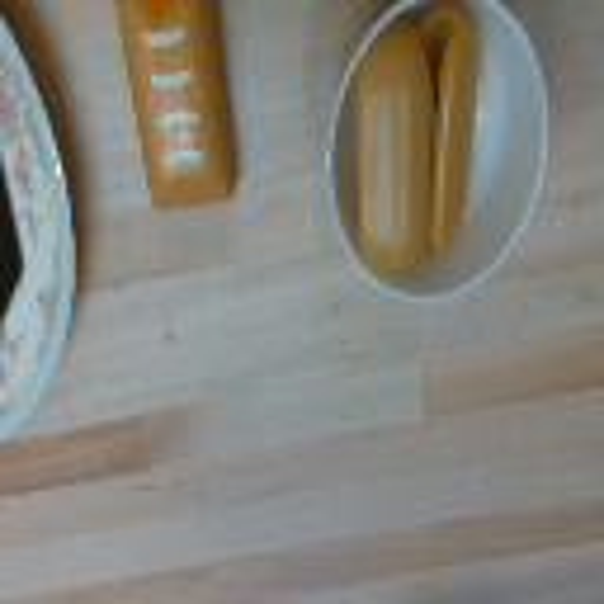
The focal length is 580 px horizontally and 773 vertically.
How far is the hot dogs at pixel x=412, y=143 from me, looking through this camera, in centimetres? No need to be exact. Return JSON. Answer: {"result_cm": 30}
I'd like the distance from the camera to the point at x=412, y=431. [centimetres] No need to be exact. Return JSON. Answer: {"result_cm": 41}
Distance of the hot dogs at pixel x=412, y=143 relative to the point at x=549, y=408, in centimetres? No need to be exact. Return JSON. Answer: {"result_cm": 19}
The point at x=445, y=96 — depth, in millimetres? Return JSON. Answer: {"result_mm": 294}
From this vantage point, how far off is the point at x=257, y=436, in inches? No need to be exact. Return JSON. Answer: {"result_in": 16}
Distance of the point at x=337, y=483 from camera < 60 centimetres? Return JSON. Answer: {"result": true}
